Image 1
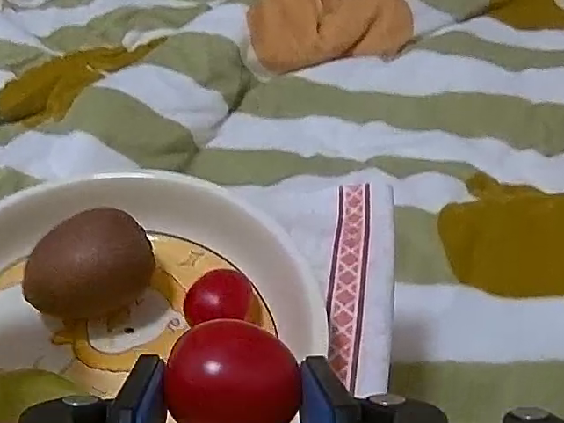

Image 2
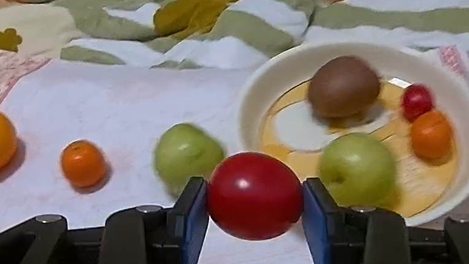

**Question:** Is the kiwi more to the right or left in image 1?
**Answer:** Left

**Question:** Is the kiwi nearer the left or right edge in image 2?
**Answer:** Right

